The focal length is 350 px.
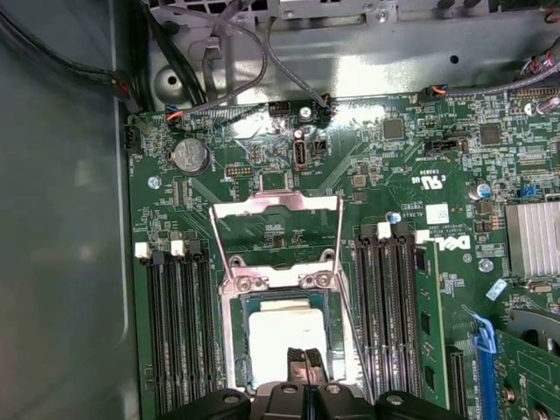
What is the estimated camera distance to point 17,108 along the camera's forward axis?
0.426 feet

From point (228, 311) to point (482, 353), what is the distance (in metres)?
0.149

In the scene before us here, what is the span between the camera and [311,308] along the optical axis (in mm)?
198

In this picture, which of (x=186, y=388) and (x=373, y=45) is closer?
(x=186, y=388)

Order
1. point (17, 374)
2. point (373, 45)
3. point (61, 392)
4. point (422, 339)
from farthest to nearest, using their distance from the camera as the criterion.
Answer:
point (373, 45) → point (422, 339) → point (61, 392) → point (17, 374)

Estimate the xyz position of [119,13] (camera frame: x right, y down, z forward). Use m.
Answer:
(-0.100, -0.124, 0.212)

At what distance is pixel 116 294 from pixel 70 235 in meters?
0.052

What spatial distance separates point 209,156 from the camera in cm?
21.1

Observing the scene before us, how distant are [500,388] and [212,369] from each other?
0.161m

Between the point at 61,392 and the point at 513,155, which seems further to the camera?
the point at 513,155

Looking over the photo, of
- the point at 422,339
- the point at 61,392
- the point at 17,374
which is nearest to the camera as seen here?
the point at 17,374

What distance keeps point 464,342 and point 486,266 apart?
0.154 feet

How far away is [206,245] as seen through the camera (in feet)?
0.684

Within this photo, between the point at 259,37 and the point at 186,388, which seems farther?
the point at 259,37

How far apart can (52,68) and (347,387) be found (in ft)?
0.544

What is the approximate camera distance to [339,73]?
22.5cm

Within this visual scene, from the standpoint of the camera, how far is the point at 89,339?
16.6 cm

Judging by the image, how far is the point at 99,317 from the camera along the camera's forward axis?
0.575ft

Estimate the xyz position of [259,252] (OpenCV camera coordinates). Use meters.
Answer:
(-0.013, 0.023, 0.208)

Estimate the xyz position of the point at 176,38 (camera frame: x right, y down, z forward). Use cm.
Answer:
(-7.0, -11.8, 23.1)

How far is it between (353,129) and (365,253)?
0.075 meters

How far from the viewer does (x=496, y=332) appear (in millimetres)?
188

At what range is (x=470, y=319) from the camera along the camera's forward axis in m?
0.204
